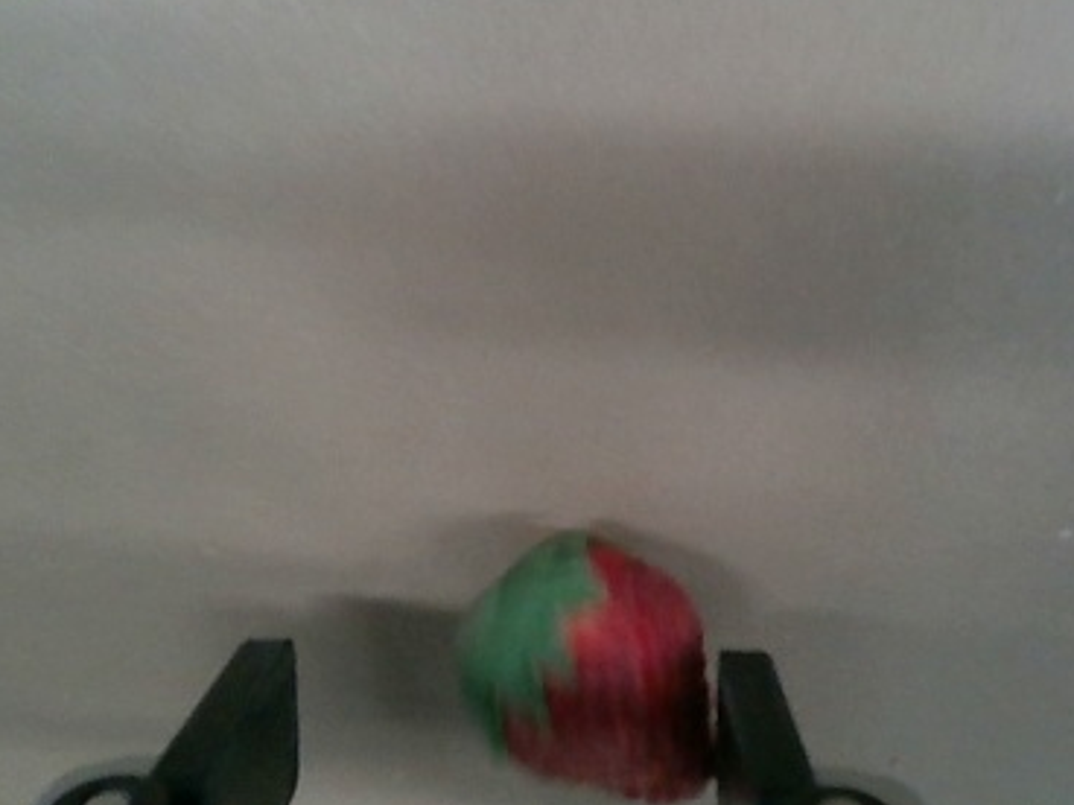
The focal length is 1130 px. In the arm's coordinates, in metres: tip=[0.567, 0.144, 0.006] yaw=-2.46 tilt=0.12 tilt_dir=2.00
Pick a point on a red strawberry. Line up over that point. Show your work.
Red strawberry: at (582, 648)
Going straight down, the gripper lands at: (510, 701)
Error right in the picture ≈ 0.012 m
Error up in the picture ≈ 0.019 m
Picture right, in the arm's axes = (cos(yaw), sin(yaw)) = (cos(-2.46), sin(-2.46)) = (-0.777, -0.630)
Picture up, in the arm's axes = (-sin(yaw), cos(yaw)) = (0.630, -0.777)
Move = error right × picture right + error up × picture up = 0.012 × (-0.777, -0.630) + 0.019 × (0.630, -0.777) = (0.003, -0.022) m
Target = tip + move = (0.567, 0.144) + (0.003, -0.022) = (0.570, 0.122) m
Distance to move = √(0.003² + (-0.022)²) = 0.022 m
Lined up before moving (within 0.02 m)? 0.022 ≥ 0.02, so no
